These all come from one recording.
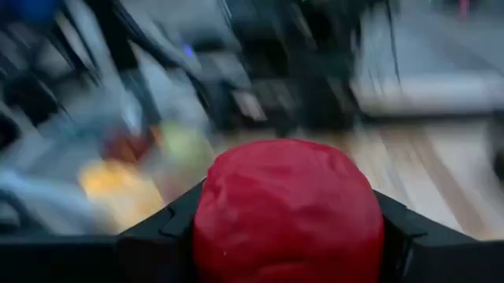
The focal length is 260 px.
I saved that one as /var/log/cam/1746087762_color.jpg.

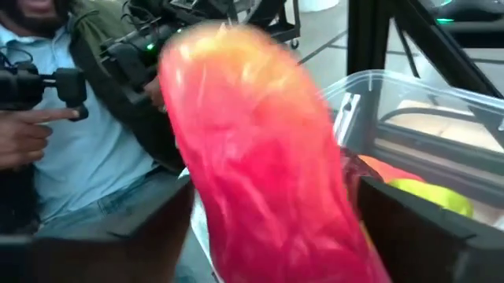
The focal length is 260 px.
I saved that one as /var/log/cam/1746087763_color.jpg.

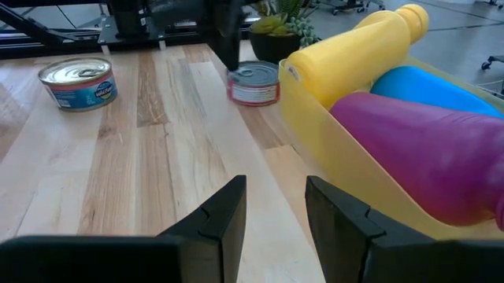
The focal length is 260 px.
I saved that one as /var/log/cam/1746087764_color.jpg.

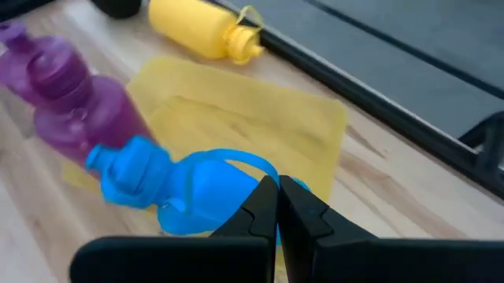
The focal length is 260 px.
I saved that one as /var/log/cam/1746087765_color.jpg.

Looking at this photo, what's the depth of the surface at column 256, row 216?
6.9 centimeters
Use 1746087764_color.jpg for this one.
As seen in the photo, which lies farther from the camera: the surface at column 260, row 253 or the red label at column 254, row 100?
the red label at column 254, row 100
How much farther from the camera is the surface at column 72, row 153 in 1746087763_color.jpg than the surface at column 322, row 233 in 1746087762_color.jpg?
49.5 centimeters
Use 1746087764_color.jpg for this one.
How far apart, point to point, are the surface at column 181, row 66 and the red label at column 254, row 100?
18.3 centimeters
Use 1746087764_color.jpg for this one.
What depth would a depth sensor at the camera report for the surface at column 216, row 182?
25.1 centimeters
